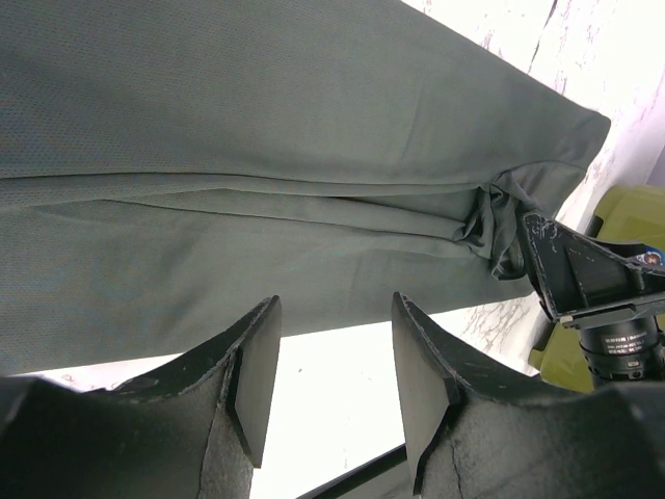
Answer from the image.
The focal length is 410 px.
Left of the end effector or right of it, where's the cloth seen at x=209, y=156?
Left.
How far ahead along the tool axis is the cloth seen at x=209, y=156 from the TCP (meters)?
0.09 m.
